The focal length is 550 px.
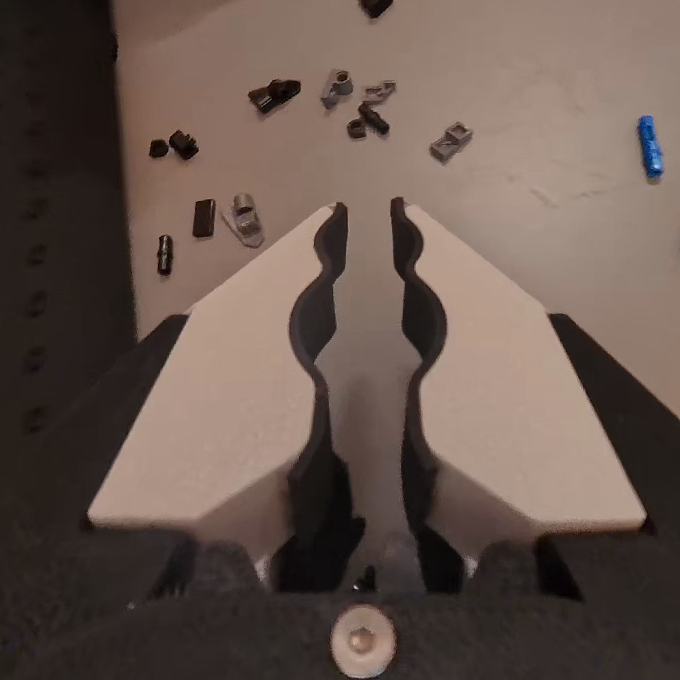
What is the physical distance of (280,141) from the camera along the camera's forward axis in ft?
0.754

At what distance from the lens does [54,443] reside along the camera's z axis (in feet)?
0.251

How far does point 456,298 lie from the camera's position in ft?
0.317

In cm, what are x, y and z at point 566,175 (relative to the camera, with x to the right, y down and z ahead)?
(8.5, -6.3, 19.4)

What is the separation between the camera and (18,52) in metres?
0.255

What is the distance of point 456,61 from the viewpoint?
21.8cm

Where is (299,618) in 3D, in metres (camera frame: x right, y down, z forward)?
(-0.003, 0.025, 0.056)

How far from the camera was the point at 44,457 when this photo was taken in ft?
0.247

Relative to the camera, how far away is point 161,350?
89 mm

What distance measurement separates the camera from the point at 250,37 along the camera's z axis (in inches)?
9.85

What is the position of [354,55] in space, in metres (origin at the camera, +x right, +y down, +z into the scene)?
(0.007, -0.131, 0.232)

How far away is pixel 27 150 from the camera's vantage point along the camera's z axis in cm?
23.5
